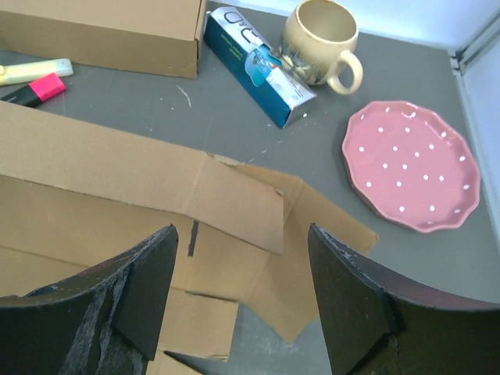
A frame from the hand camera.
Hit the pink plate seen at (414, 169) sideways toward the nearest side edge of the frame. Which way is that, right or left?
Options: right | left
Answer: right
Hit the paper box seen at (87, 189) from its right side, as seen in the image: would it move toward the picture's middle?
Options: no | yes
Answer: no
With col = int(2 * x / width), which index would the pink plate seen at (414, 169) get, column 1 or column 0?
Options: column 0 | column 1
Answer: column 1
